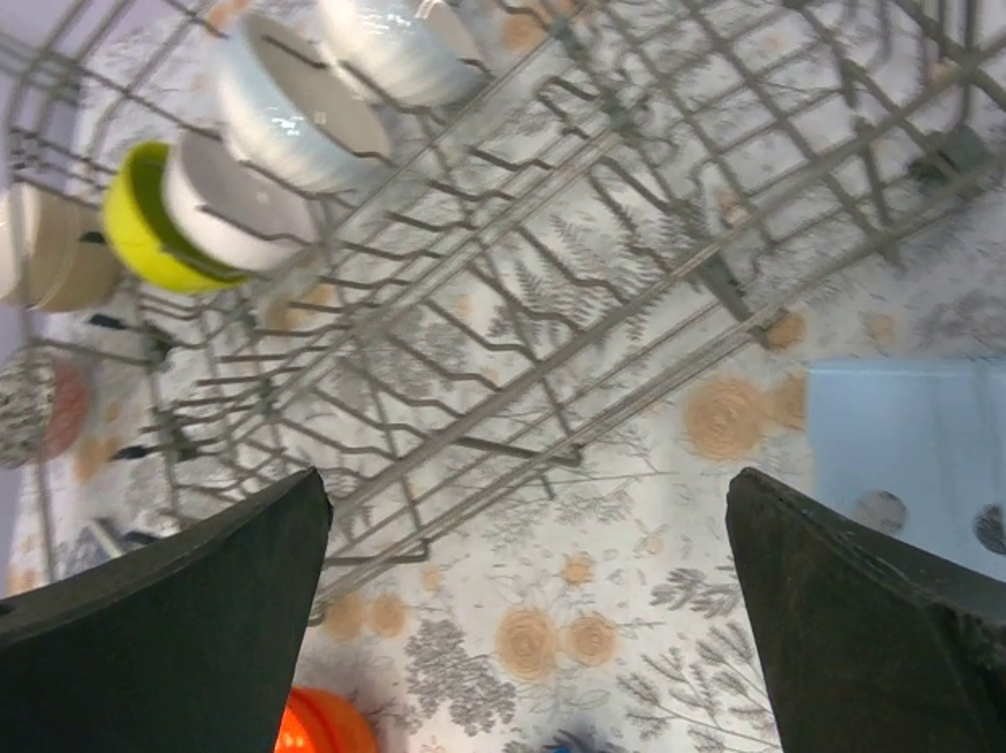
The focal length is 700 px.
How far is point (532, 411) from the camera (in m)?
0.432
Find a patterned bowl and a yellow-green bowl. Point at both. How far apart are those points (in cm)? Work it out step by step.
Patterned bowl: at (39, 395), depth: about 68.3 cm
Yellow-green bowl: at (143, 235), depth: about 44.6 cm
Difference in the image plane: about 25.6 cm
Depth difference = 68.3 - 44.6 = 23.7 cm
Total distance = sqrt(difference in the image plane^2 + depth difference^2) = sqrt(25.6^2 + 23.7^2) = 34.9 cm
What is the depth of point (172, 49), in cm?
70.7
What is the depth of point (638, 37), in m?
0.439
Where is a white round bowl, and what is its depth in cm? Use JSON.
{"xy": [400, 39], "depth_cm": 38.2}
